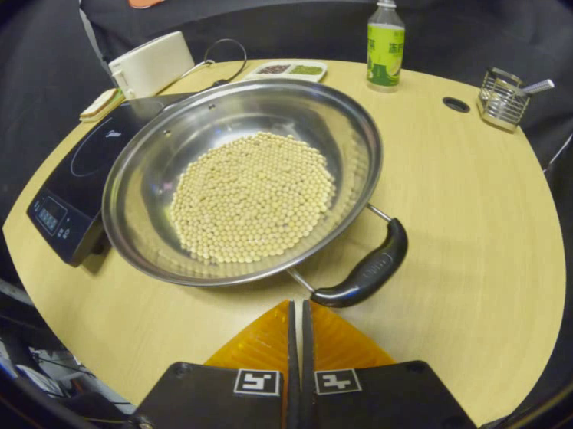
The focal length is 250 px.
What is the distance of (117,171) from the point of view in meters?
0.224

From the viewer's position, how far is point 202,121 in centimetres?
29.1

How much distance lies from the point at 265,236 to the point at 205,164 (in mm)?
137

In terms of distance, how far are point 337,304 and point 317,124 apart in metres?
0.217

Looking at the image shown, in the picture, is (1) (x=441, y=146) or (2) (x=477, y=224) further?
(1) (x=441, y=146)

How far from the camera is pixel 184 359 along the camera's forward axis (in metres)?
0.177

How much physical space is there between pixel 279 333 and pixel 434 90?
0.531m

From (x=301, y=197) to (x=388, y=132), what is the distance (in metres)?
0.181

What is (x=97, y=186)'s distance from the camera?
25.3cm

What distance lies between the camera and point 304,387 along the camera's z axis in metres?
0.067

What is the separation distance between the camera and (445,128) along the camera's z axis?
11.74 inches

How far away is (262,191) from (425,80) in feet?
1.543

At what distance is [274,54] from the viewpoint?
57.6 cm

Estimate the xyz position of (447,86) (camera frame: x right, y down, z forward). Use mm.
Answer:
(346, -313, 378)

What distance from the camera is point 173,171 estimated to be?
280mm

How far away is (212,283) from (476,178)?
318mm

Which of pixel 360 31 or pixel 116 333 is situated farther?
pixel 360 31

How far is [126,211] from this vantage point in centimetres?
21.3

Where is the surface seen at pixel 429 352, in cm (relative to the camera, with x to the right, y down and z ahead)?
(11.8, 13.4, 15.1)

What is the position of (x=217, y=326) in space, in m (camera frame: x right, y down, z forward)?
(-0.063, 0.115, 0.196)

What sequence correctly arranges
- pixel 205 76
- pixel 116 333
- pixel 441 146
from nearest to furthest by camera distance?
pixel 116 333, pixel 441 146, pixel 205 76

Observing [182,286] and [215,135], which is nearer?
[182,286]

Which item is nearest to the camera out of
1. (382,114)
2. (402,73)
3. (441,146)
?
(441,146)
